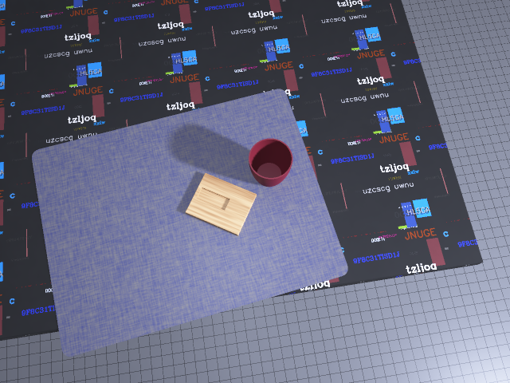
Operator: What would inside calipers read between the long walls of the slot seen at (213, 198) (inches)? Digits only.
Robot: 1
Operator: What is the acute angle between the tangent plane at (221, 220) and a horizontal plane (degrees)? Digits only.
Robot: 0
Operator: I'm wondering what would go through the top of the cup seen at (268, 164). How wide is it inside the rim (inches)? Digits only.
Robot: 3
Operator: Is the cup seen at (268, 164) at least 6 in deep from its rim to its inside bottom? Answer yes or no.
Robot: No
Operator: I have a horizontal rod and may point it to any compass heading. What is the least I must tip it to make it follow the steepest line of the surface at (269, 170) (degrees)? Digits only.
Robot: 0
